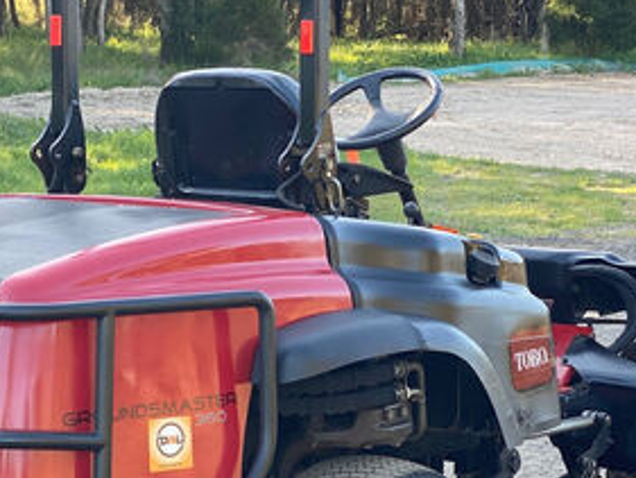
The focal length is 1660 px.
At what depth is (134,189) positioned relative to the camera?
16.2 metres

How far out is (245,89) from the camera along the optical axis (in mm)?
4673

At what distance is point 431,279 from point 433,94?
0.60 meters

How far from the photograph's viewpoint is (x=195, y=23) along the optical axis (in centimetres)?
4002

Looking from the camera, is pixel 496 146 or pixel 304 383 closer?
pixel 304 383

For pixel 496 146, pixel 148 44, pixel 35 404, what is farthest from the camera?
pixel 148 44

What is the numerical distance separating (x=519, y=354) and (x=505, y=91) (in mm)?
33926

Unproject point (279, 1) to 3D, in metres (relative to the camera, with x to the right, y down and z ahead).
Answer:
(-0.95, -5.86, 40.89)

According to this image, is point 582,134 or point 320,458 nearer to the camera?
point 320,458

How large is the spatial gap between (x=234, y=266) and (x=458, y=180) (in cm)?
1493

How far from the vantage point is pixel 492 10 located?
63.6 m

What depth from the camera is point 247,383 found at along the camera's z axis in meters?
3.98

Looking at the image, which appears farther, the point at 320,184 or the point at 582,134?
the point at 582,134

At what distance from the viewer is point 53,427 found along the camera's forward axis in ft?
12.0

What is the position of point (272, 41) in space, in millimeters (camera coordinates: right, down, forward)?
(-1101, -4778, 40256)

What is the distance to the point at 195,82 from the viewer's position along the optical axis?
4.71 meters

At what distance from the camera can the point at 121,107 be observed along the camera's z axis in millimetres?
28516

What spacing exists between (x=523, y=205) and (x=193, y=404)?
42.9ft

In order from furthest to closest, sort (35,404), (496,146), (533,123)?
1. (533,123)
2. (496,146)
3. (35,404)

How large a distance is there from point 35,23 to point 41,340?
5589cm

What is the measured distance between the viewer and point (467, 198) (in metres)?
17.1

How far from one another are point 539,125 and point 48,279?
24.2 m

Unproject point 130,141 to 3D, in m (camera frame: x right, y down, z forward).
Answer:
(-2.29, -1.19, 20.13)
